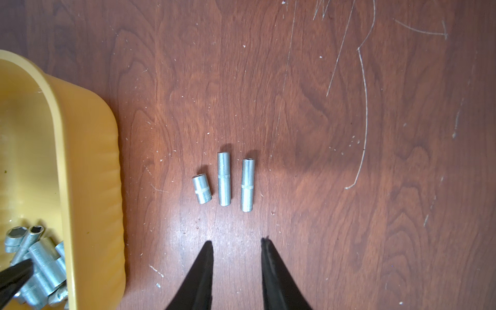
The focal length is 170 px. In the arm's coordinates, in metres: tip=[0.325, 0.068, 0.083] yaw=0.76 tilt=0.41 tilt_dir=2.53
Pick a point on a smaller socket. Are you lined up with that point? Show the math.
Smaller socket: pixel (200, 182)
Spot straight below the gripper: (247, 207)
Gap right in the image: about -0.044 m
Gap up in the image: about 0.021 m
Image right, in the arm's axes = (cos(yaw), sin(yaw)) = (cos(0.76), sin(0.76)) = (0.725, 0.689)
Image up, in the arm's axes = (-sin(yaw), cos(yaw)) = (-0.689, 0.725)
Move = gap right * image right + gap up * image up = -0.044 * (0.725, 0.689) + 0.021 * (-0.689, 0.725) = (-0.046, -0.015) m
Target = tip + move = (0.325, 0.068) + (-0.046, -0.015) = (0.279, 0.053) m
Distance to move = sqrt((-0.046)^2 + (-0.015)^2) = 0.048 m
Lined up (within 0.02 m)? 0.048 >= 0.02, so no
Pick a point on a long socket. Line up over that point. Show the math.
Long socket: pixel (223, 156)
Spot straight below the gripper: (247, 207)
Gap right in the image: about -0.023 m
Gap up in the image: about 0.043 m
Image right, in the arm's axes = (cos(yaw), sin(yaw)) = (cos(0.76), sin(0.76)) = (0.725, 0.689)
Image up, in the arm's axes = (-sin(yaw), cos(yaw)) = (-0.689, 0.725)
Move = gap right * image right + gap up * image up = -0.023 * (0.725, 0.689) + 0.043 * (-0.689, 0.725) = (-0.046, 0.015) m
Target = tip + move = (0.325, 0.068) + (-0.046, 0.015) = (0.279, 0.083) m
Distance to move = sqrt((-0.046)^2 + 0.015^2) = 0.048 m
Lined up already (within 0.02 m)? 0.048 >= 0.02, so no
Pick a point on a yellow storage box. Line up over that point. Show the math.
Yellow storage box: pixel (61, 168)
Spot straight below the gripper: (247, 207)
Gap right in the image: about -0.121 m
Gap up in the image: about 0.038 m
Image right, in the arm's axes = (cos(yaw), sin(yaw)) = (cos(0.76), sin(0.76)) = (0.725, 0.689)
Image up, in the arm's axes = (-sin(yaw), cos(yaw)) = (-0.689, 0.725)
Move = gap right * image right + gap up * image up = -0.121 * (0.725, 0.689) + 0.038 * (-0.689, 0.725) = (-0.114, -0.056) m
Target = tip + move = (0.325, 0.068) + (-0.114, -0.056) = (0.211, 0.012) m
Distance to move = sqrt((-0.114)^2 + (-0.056)^2) = 0.127 m
Lined up already (within 0.02 m)? 0.127 >= 0.02, so no
